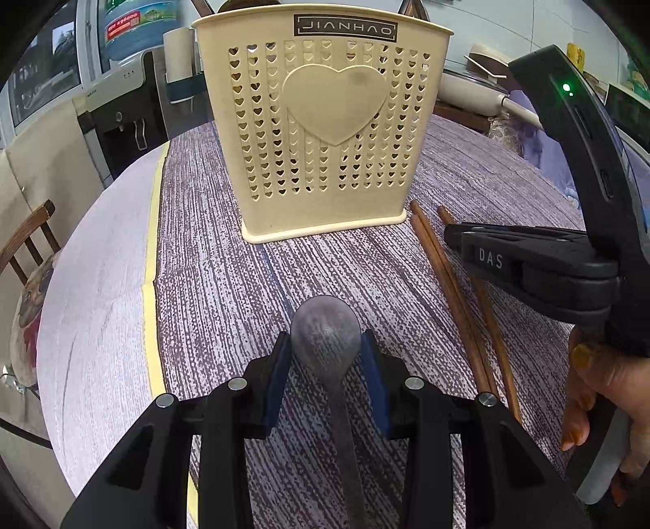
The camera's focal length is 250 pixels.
1. Looking at this photo, what's the depth of the grey metal spoon, in centimetres?
13.1
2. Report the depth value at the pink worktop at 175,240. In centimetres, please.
Not in the image.
3. Estimate how far the point at 442,174 lies from the point at 208,316 in the physical scene. In centimetres, please.
27.7
4. Tell me the distance from the viewpoint to the point at 245,103. In centimetres, please.
9.9
5. Give me the depth of the cream perforated utensil holder at 321,130. In centimetres, please.
12.1
6. the depth at the striped worktop at 252,293, in centimetres?
14.8
